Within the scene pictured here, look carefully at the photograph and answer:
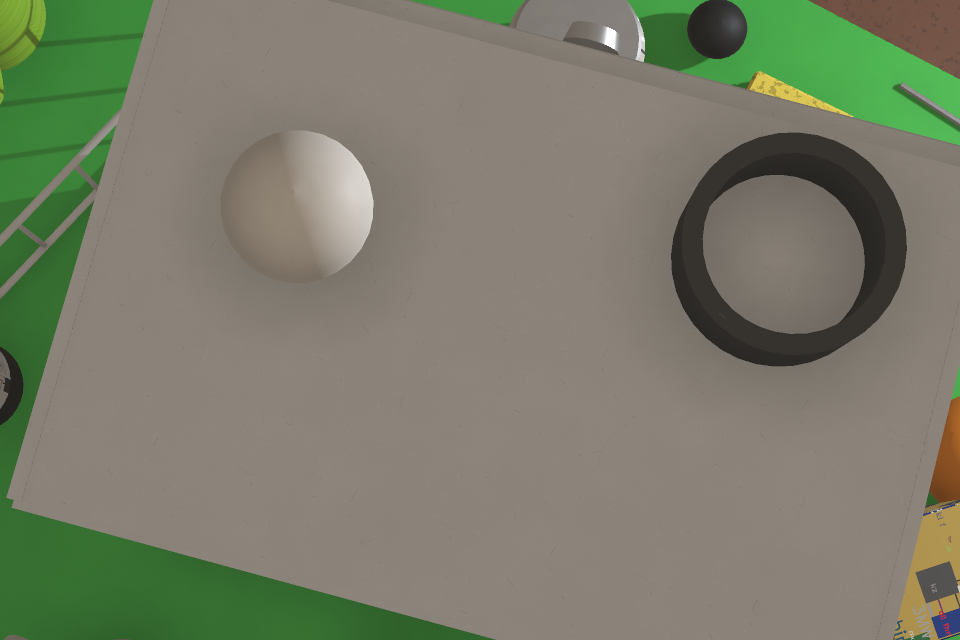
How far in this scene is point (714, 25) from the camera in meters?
1.394

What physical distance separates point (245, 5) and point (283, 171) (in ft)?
0.361

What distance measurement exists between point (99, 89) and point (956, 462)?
2.009 ft

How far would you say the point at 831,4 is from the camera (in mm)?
2284

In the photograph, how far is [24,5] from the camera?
1370 mm

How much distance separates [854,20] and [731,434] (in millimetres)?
1441

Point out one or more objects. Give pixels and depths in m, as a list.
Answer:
- ball [297,206]: 0.868 m

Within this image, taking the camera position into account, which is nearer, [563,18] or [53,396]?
[53,396]

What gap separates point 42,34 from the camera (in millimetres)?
1431

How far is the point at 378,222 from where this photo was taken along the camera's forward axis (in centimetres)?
93.2

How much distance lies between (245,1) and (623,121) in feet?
0.577

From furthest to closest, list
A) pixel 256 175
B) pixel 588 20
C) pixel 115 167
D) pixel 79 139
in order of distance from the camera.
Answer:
pixel 79 139
pixel 588 20
pixel 115 167
pixel 256 175

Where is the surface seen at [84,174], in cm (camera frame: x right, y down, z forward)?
(-25.2, -9.3, 135.6)

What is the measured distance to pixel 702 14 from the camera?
55.07 inches

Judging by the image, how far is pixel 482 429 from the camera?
0.921m

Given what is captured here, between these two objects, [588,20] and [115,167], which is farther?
[588,20]

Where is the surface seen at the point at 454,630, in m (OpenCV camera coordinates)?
(-0.017, 0.202, 1.385)

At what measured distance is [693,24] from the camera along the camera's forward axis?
140.3 centimetres
